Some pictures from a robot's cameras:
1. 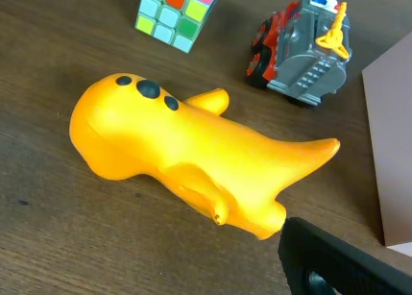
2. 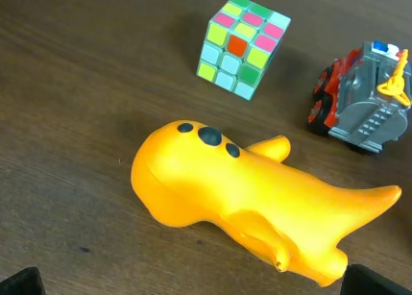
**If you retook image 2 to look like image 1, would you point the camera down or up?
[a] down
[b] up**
[a] down

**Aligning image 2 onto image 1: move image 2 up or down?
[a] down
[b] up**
[b] up

